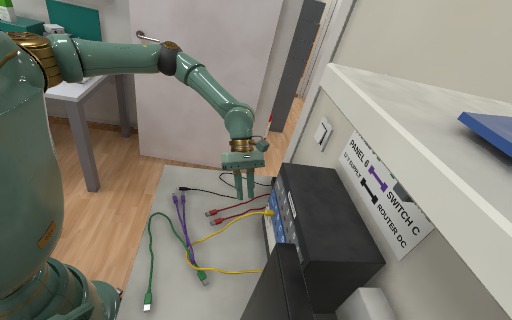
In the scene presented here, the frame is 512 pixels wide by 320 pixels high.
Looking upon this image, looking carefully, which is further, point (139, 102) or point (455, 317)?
point (139, 102)

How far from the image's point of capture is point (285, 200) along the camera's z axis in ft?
1.882

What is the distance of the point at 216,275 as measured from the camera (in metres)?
0.602

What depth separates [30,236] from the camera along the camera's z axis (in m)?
0.476

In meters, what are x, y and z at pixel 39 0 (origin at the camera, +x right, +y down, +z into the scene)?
(-1.508, -1.111, 1.681)

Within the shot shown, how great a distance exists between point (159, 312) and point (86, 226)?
1335mm

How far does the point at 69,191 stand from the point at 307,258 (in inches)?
74.34

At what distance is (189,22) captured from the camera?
1533 mm

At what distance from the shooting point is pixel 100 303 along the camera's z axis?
2.874 ft

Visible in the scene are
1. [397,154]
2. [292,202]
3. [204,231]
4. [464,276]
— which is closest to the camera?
[397,154]

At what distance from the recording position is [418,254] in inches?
15.81

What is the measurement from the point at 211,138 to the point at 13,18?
150.3cm

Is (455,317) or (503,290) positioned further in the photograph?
(455,317)

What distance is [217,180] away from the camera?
0.872 metres

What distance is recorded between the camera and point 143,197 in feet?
5.907

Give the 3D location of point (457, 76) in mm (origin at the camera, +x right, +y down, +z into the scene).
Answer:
(312, -129, 373)

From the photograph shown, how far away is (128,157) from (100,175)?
0.935ft

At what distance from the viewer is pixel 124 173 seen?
6.379ft

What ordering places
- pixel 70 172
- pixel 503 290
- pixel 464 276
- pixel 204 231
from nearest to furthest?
pixel 503 290 → pixel 464 276 → pixel 204 231 → pixel 70 172

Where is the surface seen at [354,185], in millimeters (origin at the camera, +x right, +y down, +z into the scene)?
(239, 62, 586)

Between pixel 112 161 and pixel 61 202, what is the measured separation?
5.275ft

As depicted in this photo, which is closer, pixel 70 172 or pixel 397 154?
pixel 397 154

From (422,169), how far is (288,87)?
276.0 cm
